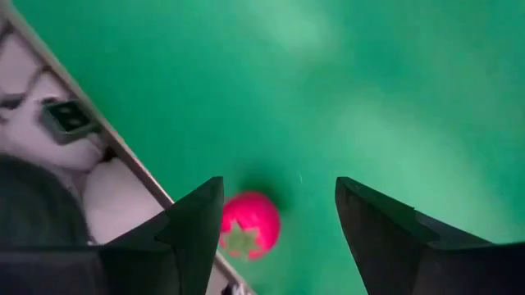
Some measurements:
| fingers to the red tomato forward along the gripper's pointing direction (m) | 0.12 |
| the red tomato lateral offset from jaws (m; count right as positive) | -0.02 |
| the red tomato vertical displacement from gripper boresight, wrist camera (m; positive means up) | -0.11 |
